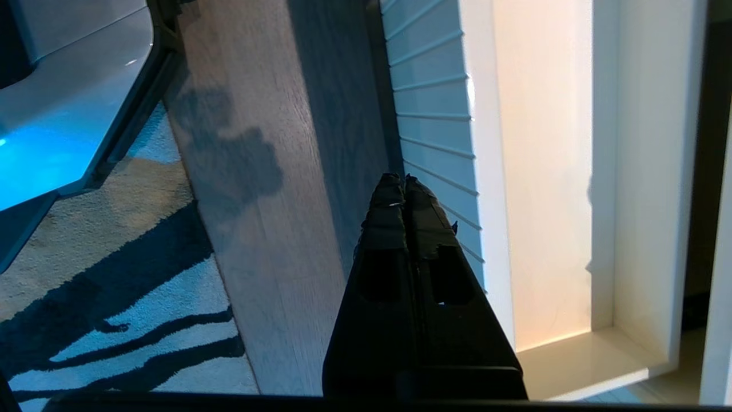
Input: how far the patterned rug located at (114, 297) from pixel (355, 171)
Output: 43.2 centimeters
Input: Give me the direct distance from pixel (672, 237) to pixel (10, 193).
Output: 57.9 centimeters
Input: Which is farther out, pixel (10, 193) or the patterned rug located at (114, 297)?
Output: the patterned rug located at (114, 297)
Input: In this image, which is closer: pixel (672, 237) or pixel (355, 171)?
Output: pixel (672, 237)
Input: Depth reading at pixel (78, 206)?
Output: 53.2 centimeters
